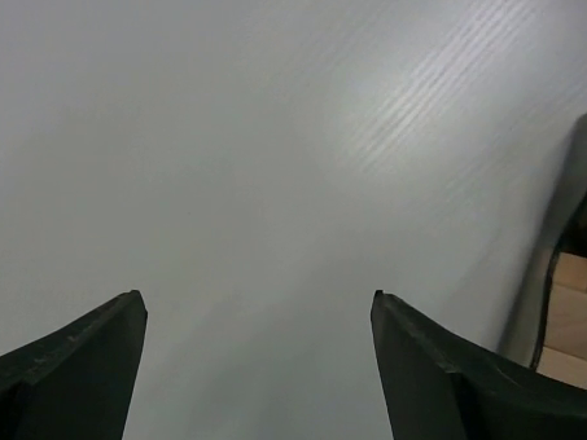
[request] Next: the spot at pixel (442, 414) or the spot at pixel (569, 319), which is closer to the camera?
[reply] The spot at pixel (442, 414).
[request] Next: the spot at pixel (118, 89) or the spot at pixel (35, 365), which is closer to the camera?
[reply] The spot at pixel (35, 365).
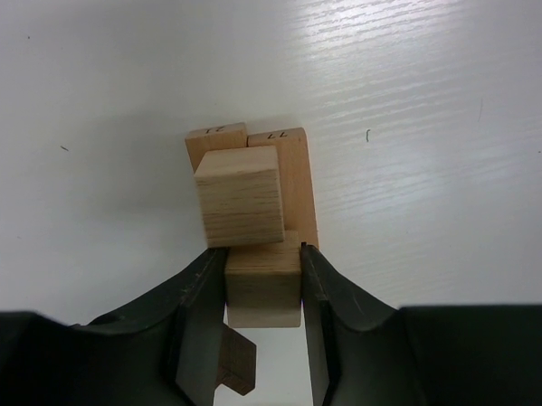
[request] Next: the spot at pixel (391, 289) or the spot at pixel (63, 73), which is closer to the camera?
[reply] The spot at pixel (63, 73).
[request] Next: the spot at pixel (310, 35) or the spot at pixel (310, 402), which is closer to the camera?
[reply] The spot at pixel (310, 35).
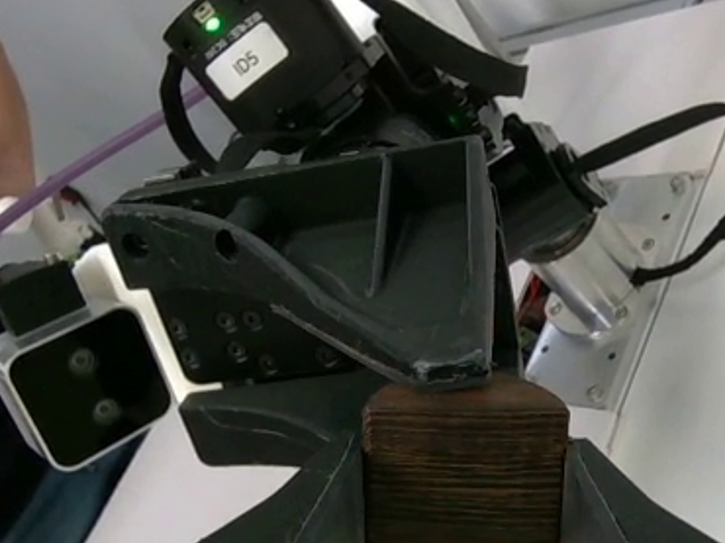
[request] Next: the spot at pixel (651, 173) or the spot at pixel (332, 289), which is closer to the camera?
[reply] The spot at pixel (332, 289).
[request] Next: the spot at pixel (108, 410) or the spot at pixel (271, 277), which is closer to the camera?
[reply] The spot at pixel (271, 277).
